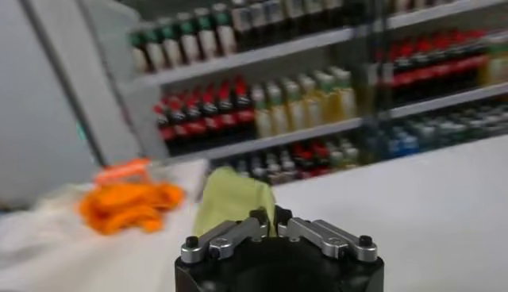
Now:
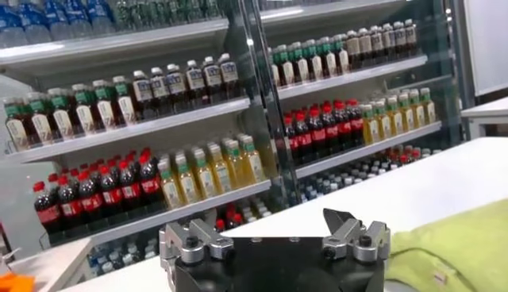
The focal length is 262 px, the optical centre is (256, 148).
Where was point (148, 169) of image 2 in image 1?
[244, 99]
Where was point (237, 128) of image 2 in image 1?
[329, 59]
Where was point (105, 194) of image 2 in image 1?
[208, 119]
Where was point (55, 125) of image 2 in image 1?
[166, 55]
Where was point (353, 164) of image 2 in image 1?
[457, 107]
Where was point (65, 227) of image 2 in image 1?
[181, 144]
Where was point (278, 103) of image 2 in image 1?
[383, 35]
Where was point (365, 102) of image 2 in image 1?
[495, 33]
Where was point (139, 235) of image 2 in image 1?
[231, 155]
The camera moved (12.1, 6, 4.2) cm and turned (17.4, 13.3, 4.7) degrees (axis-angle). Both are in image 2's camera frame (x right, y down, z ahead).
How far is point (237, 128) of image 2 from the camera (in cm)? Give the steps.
Same point in image 1: (329, 59)
Lens distortion: small
Corrected for the turn = (329, 59) rotated by (-17.4, -13.3, -4.7) degrees = (260, 141)
Shift in x = 260 - 237 = 23 px
Pixels from centre = 260 - 256 = 4 px
Depth = (focal length × move right - pixels from centre × move ahead) / shift = (262 × 12.1 - 4 × 4.2) / 23 = (3170.2 - 16.8) / 23 = 3153.4 / 23 = 137.1 cm
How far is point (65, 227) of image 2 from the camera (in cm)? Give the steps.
Same point in image 1: (181, 144)
Lens distortion: small
Corrected for the turn = (181, 144) rotated by (-17.4, -13.3, -4.7) degrees = (106, 240)
Shift in x = 106 - 65 = 41 px
Pixels from centre = 106 - 256 = -150 px
Depth = (focal length × move right - pixels from centre × move ahead) / shift = (262 × 12.1 - (-150) × 4.2) / 41 = (3170.2 - (-630)) / 41 = 3800.2 / 41 = 92.7 cm
